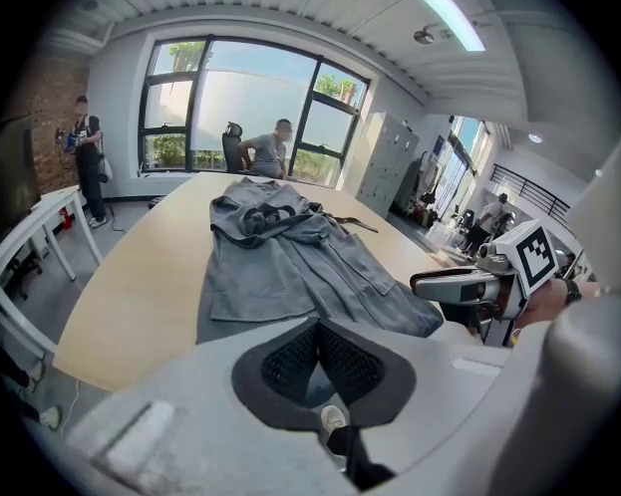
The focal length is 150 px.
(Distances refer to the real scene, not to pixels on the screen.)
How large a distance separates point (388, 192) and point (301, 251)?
2515 millimetres

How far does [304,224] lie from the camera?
414 millimetres

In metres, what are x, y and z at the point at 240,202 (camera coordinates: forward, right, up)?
(0.441, -0.221, 0.143)

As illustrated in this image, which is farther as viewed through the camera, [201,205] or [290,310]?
[201,205]

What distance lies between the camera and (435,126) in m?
2.035

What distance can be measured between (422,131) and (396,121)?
4.103 ft

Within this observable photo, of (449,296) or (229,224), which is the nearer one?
(449,296)

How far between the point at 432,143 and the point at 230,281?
13.497 feet

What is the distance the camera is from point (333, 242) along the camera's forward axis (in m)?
0.385

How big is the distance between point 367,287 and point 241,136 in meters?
2.565

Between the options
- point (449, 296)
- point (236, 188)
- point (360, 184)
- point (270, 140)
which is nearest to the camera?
point (449, 296)

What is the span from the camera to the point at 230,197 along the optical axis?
0.454 m

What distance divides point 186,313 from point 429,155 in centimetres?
374.0

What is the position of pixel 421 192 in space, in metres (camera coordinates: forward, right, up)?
(2.560, 2.278, 1.138)

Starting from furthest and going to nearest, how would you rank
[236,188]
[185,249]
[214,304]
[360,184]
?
1. [360,184]
2. [236,188]
3. [185,249]
4. [214,304]

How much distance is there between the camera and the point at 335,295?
0.249 metres

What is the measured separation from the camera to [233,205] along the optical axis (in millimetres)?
395

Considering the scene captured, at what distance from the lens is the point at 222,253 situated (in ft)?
0.886

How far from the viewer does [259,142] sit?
140.6cm

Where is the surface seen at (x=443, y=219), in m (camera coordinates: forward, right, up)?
(4.127, 4.593, 0.970)

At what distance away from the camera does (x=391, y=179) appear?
2122 millimetres

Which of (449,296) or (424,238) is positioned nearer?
(449,296)

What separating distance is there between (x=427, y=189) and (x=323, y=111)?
8.058 feet
